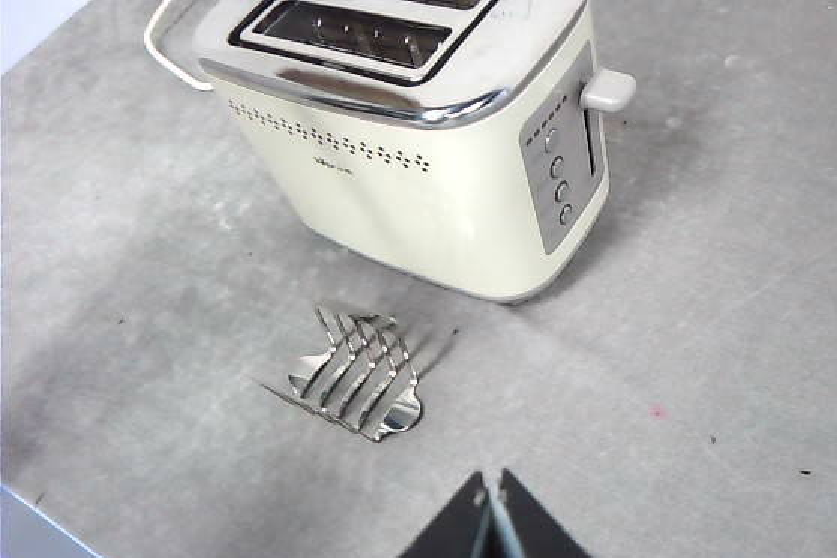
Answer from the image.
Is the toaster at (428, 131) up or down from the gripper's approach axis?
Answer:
up
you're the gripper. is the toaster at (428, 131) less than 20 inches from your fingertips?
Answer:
yes
